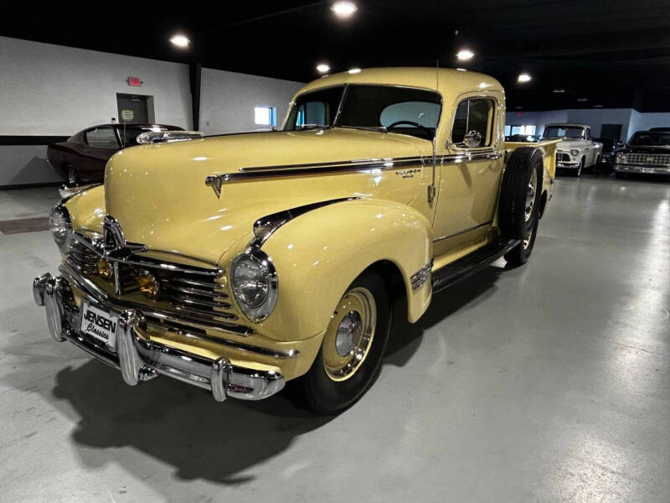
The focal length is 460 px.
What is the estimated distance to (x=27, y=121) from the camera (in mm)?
10062

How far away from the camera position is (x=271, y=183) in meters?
2.27

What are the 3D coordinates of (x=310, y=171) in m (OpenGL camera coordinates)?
(-0.13, 0.42, -2.41)

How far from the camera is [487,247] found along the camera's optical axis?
3.84m

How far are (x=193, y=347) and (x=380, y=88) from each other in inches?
93.7

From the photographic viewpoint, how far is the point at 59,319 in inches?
88.2

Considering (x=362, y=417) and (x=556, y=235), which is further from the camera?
(x=556, y=235)

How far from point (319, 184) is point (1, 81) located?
10.3 metres

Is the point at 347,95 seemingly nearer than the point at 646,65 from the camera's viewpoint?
Yes

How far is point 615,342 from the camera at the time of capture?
123 inches

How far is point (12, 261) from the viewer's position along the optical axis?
4.65 meters

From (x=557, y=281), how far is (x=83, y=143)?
29.3 ft

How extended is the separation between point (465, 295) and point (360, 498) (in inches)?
98.6

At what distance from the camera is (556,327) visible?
11.0 feet

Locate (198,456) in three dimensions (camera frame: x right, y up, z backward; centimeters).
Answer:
(-59, -88, -198)

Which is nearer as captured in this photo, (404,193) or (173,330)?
(173,330)

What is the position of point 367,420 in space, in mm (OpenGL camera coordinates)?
(156, -814, -2232)

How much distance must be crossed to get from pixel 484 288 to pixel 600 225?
3.99 meters

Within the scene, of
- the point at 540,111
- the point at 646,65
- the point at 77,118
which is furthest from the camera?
the point at 540,111

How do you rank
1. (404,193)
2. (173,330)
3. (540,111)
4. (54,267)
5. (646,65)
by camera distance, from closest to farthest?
(173,330), (404,193), (54,267), (646,65), (540,111)

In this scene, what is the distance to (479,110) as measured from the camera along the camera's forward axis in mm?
3672

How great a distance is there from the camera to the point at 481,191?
148 inches

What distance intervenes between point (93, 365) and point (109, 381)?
0.82ft
